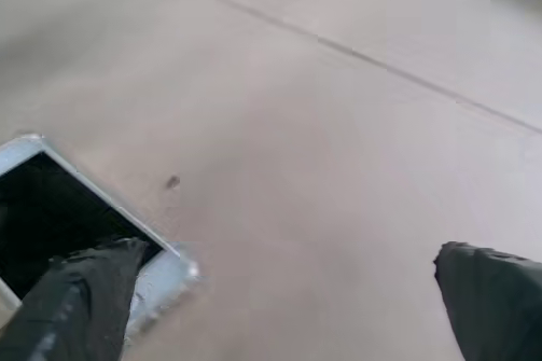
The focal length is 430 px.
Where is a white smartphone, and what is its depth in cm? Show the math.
Location: (17, 208)
Endpoints: (7, 302), (99, 188)
Size in pixels = sqrt((99 - 7)^2 + (302 - 188)^2) = 146 px
Actual size ≈ 6.2 cm
Distance = focal length * actual size / size in pixels = 430 * 6.2 / 146 = 18.3 cm
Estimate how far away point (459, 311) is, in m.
0.089
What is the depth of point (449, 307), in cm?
9.4
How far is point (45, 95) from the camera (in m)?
0.239
